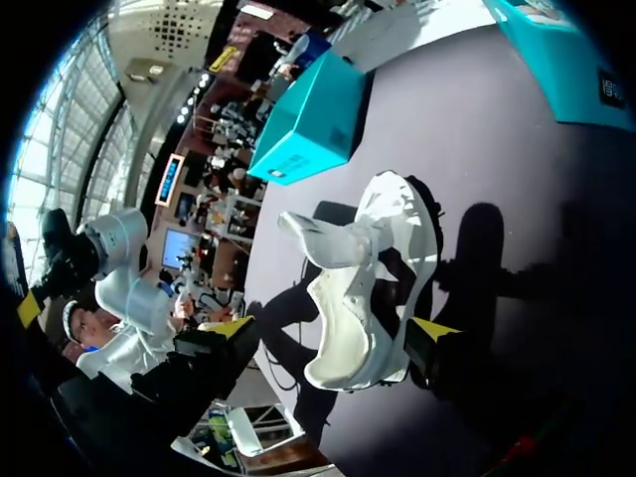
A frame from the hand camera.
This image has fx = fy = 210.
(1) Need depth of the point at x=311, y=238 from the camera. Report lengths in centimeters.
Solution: 17 centimeters.
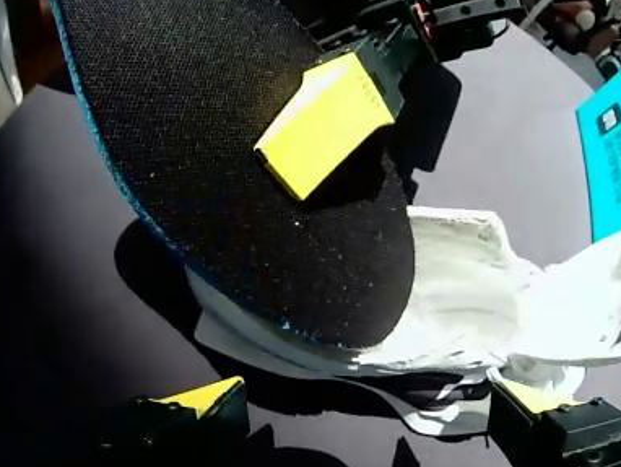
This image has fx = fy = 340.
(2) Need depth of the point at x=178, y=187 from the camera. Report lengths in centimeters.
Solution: 7 centimeters.
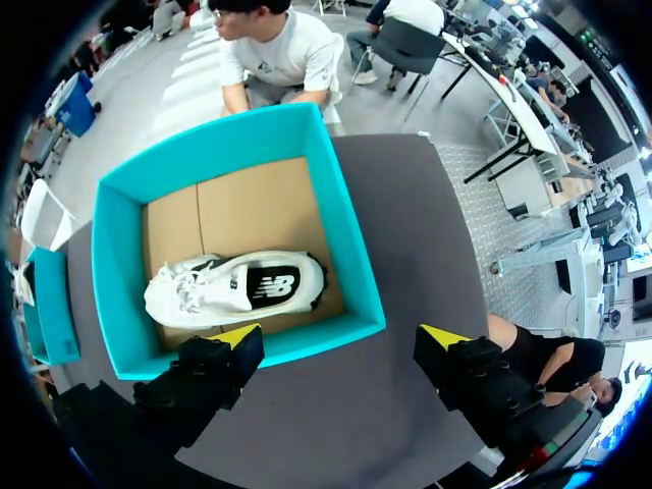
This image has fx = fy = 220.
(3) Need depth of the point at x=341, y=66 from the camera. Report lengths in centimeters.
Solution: 145 centimeters.
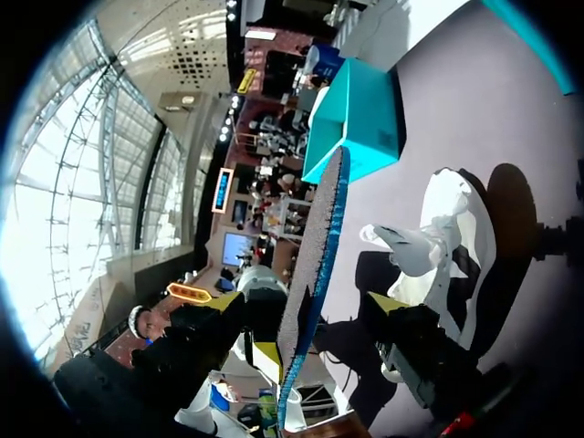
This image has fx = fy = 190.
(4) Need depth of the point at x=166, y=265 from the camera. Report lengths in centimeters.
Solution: 504 centimeters.
